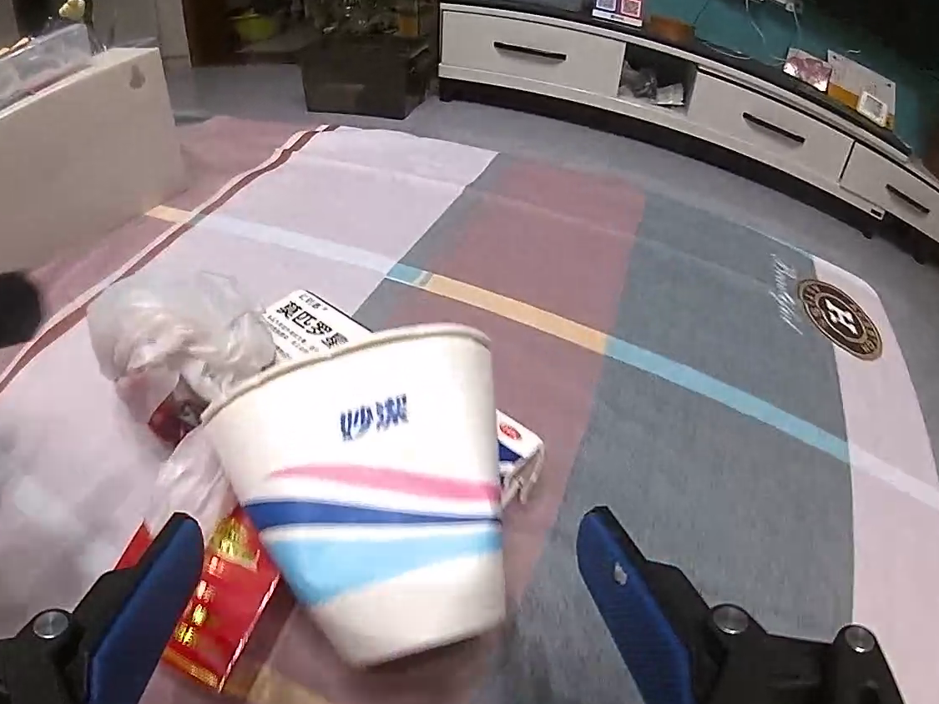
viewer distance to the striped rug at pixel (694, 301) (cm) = 26.7
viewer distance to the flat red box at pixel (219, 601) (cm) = 14.1
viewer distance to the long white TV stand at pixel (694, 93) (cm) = 122.6
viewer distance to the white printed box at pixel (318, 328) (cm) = 21.8
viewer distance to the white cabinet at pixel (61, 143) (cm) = 25.7
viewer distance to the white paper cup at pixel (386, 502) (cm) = 13.1
